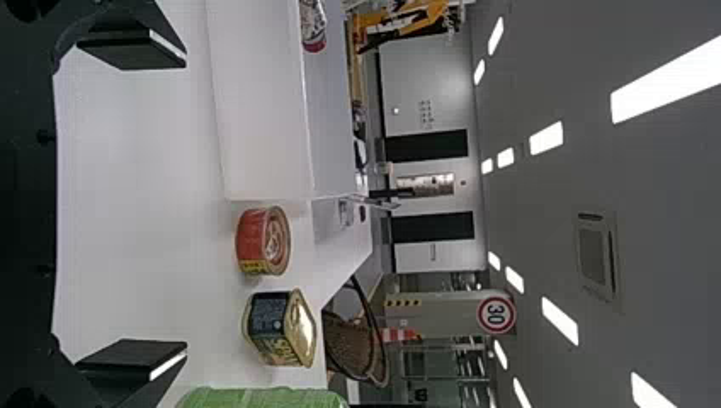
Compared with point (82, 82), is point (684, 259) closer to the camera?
no
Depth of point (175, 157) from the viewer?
35.2 cm
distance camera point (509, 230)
743.4 cm
